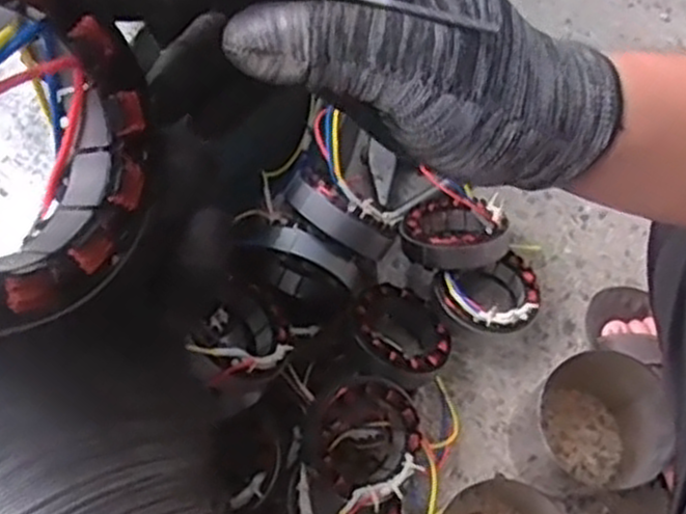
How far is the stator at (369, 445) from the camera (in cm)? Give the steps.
Opposite edges: (350, 377), (350, 498)
True span ≈ 11.8 cm
Span in the image = 498 - 377 = 121 px
Focal length ≈ 800 px
Depth = focal length · true span / span in the image = 800 · 11.8 / 121 = 78.0 cm
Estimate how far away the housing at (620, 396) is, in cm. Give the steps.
Opposite edges: (509, 427), (674, 427)
True span ≈ 16.1 cm
Span in the image = 674 - 509 = 165 px
Depth = focal length · true span / span in the image = 800 · 16.1 / 165 = 78.1 cm
